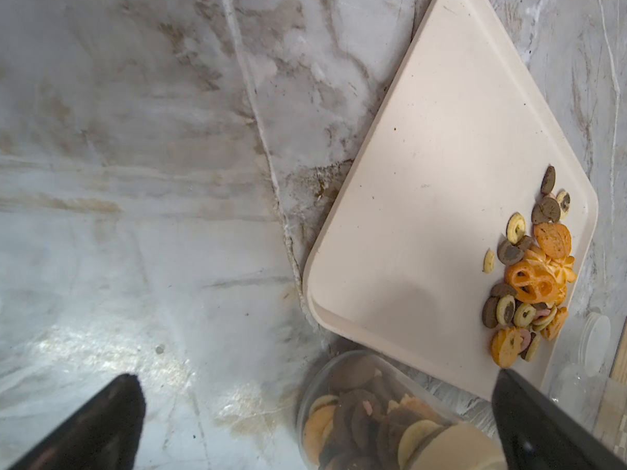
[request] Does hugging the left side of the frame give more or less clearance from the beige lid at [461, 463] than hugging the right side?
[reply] More.
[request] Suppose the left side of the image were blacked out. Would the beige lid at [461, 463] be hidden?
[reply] No.
